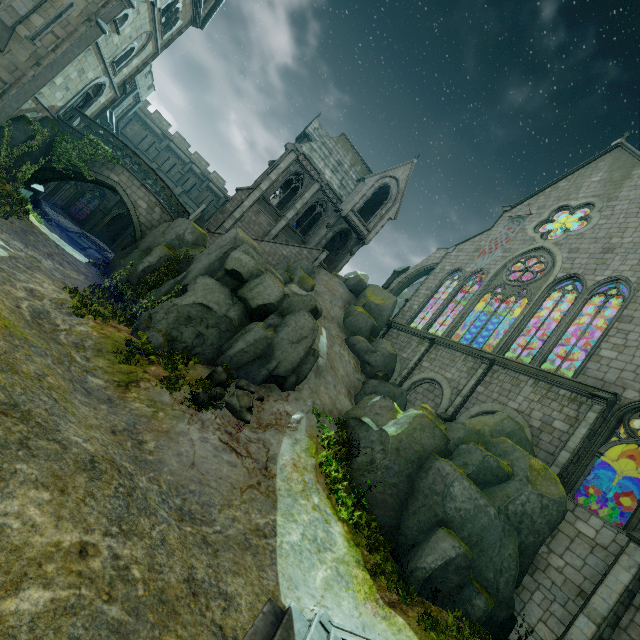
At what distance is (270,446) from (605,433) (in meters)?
14.0

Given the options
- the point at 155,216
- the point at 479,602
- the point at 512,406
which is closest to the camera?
the point at 479,602

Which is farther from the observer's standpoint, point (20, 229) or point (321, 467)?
point (20, 229)

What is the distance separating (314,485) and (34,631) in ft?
29.8

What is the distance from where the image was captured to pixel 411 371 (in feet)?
75.2

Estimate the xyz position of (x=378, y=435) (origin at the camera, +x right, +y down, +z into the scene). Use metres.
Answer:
(2.69, 5.31, 14.70)

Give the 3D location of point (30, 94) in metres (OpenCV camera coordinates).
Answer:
(-15.15, -11.80, 16.75)

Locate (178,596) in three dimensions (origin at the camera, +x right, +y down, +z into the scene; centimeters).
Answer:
(-238, 464, 538)

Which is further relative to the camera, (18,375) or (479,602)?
(479,602)

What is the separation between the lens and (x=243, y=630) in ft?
18.6

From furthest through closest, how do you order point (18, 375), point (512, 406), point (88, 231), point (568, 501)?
point (88, 231)
point (512, 406)
point (568, 501)
point (18, 375)

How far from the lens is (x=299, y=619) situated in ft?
21.4

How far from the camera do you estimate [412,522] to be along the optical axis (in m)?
12.0

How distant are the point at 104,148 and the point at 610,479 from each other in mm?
34186

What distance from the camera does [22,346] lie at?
8.36 metres

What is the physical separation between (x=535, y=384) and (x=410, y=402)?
24.4 ft

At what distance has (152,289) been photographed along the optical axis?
20.2 meters

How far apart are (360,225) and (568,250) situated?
17.2 meters

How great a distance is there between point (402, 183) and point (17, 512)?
3527 centimetres

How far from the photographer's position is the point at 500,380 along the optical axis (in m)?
18.0

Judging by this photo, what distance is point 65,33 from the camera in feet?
56.1

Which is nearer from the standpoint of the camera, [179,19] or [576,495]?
[576,495]

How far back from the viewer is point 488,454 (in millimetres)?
12422
